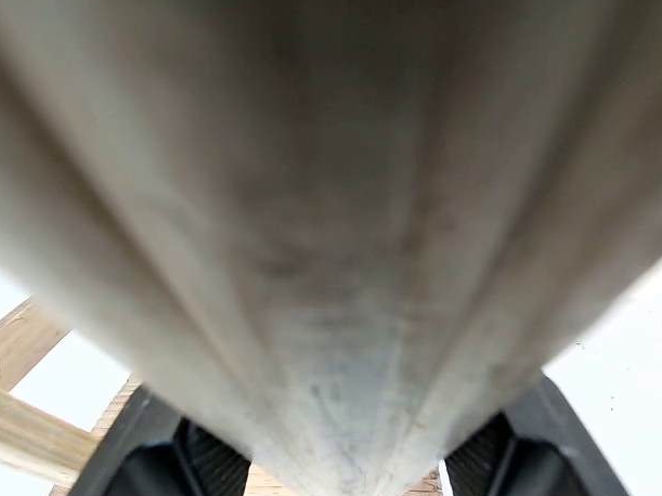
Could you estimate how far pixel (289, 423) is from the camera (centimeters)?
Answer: It's roughly 6.0 cm from the lens.
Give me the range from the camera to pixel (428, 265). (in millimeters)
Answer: About 46 mm.
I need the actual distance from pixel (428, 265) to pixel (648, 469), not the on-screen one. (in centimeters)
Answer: Close to 25.0 cm.
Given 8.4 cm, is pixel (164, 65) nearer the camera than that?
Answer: Yes.
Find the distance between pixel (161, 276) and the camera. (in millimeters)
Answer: Somewhere near 49 mm.
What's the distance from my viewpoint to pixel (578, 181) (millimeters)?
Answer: Its depth is about 42 mm.
